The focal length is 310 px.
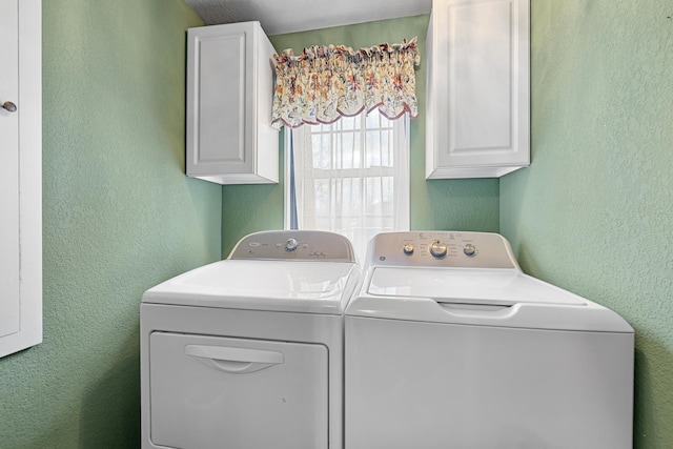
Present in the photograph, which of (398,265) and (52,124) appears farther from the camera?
(398,265)

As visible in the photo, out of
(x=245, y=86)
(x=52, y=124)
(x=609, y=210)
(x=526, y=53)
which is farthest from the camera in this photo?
(x=245, y=86)

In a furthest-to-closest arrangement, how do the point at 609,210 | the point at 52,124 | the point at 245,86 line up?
1. the point at 245,86
2. the point at 52,124
3. the point at 609,210

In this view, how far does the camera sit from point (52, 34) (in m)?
1.08

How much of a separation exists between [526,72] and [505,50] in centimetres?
14

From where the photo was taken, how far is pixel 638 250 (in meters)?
0.81

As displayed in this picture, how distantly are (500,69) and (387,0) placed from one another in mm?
804

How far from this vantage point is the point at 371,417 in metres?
0.89

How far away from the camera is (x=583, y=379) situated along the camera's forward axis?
31.3 inches

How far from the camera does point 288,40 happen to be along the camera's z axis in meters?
2.06

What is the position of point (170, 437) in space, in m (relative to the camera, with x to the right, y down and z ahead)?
(-0.57, 0.73, 1.05)

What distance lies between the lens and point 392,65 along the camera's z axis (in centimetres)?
182

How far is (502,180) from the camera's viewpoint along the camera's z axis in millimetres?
1833

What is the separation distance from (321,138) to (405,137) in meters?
0.55

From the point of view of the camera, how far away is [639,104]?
31.9 inches

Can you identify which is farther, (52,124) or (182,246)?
(182,246)

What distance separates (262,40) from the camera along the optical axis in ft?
5.86

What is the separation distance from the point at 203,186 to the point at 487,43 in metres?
1.76

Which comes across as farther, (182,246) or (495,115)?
(182,246)

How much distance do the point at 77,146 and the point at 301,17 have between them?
145 cm

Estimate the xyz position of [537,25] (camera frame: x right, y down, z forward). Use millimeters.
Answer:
(896, -884, 1362)

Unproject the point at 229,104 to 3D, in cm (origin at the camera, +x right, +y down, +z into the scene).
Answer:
(-60, -67, 171)

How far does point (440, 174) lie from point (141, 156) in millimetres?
1538
